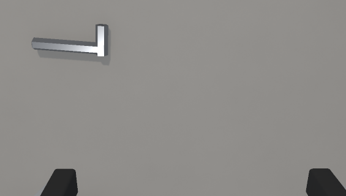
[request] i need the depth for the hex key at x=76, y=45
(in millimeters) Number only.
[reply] 188
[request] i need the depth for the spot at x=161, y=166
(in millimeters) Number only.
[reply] 229
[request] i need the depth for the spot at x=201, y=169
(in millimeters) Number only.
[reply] 230
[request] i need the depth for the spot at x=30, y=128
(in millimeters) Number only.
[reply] 217
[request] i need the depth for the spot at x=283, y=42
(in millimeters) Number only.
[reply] 194
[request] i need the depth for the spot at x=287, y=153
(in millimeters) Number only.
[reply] 225
